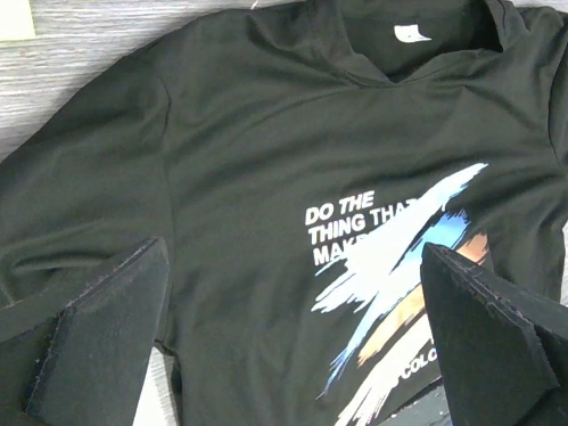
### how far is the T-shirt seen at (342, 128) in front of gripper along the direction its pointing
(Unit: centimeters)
19.2 centimeters

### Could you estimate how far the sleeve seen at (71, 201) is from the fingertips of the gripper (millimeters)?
157 millimeters

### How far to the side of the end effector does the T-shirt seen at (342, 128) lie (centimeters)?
3.5 centimeters right

